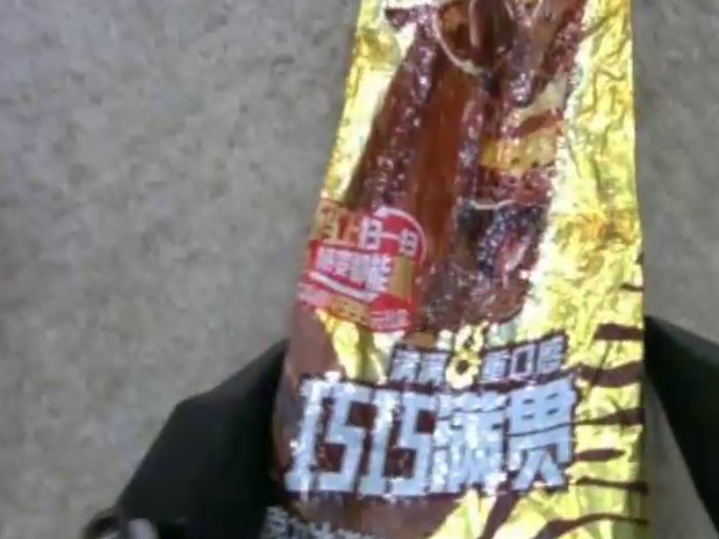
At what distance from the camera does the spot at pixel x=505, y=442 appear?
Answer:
11.0 cm
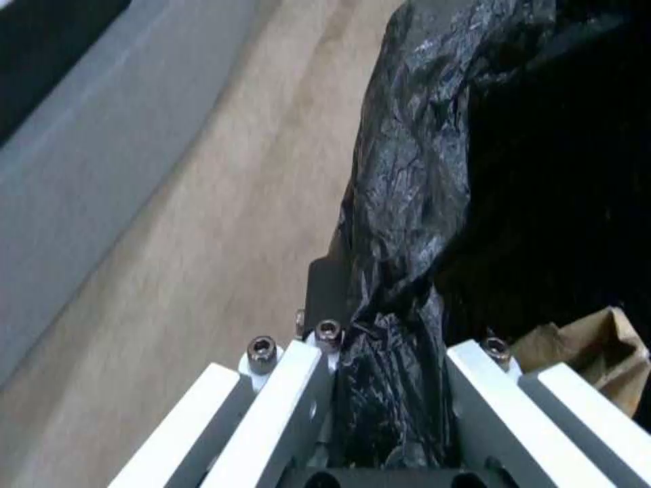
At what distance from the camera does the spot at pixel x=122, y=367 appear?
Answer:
42.1 cm
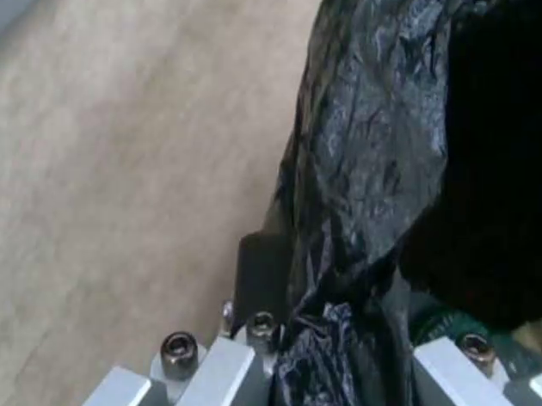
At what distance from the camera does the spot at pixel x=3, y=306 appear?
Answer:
32.3 cm
